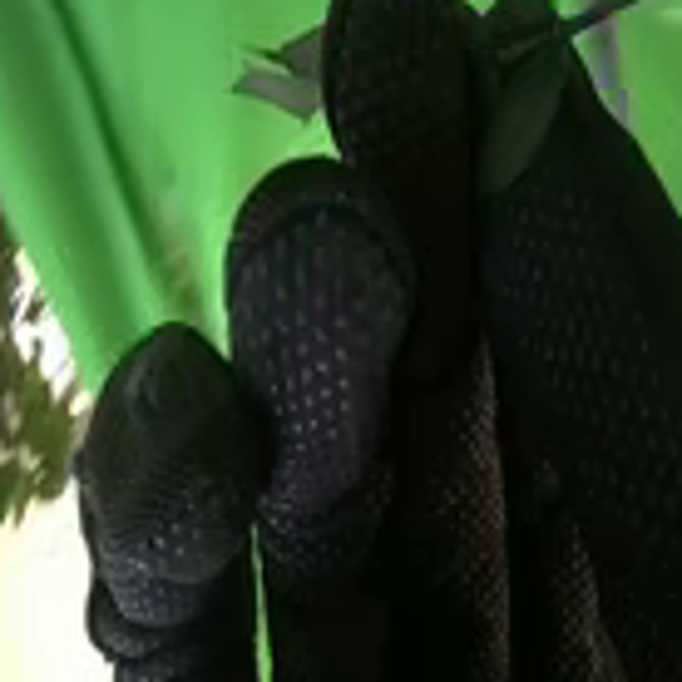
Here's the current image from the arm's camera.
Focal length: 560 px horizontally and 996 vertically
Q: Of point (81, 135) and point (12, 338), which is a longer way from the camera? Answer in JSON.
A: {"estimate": "point (12, 338)"}
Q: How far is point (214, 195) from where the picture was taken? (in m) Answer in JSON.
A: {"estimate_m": 1.35}
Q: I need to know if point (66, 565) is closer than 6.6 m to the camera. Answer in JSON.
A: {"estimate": true}
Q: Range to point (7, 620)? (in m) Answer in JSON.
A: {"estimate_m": 2.91}
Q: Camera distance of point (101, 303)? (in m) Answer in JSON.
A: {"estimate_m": 1.39}
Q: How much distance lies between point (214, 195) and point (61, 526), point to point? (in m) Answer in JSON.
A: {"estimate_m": 2.49}
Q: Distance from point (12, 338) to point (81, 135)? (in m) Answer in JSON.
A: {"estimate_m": 2.09}
